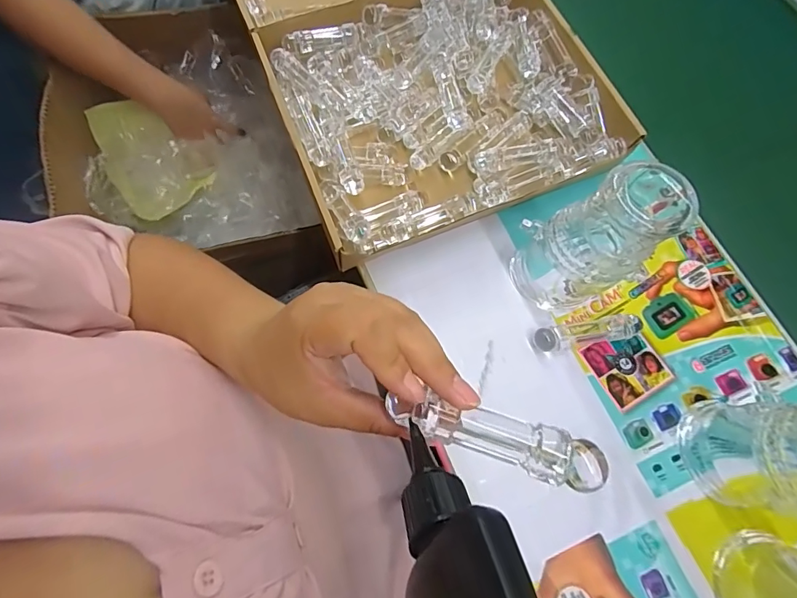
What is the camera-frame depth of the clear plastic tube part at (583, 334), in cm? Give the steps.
Edges: (529, 344), (640, 323)
True size across the line of sight ~ 10.1 cm
Size in the image = sqrt((640 - 529)**2 + (344 - 323)**2) = 113 px
Focal length ~ 450 px
Distance = focal length * true size / size in the image = 450 * 10.1 / 113 = 40.2 cm
